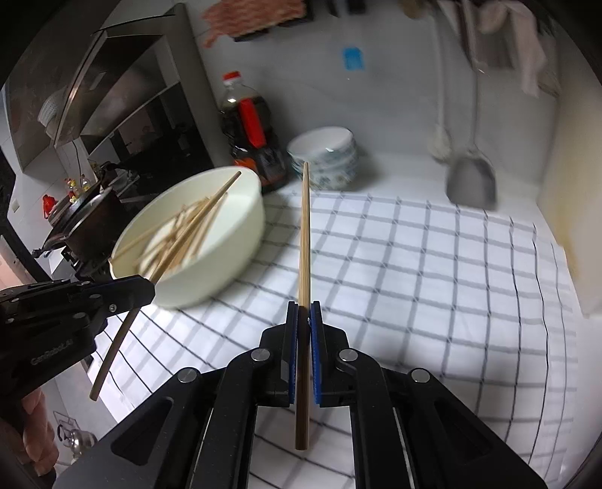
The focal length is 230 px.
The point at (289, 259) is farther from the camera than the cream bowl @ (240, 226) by 0.050 m.
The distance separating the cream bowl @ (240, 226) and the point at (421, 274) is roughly 0.226 m.
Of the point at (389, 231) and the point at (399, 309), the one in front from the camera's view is the point at (399, 309).
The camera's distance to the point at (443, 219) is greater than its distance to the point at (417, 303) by 0.054 m.
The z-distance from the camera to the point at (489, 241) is 0.246 m.
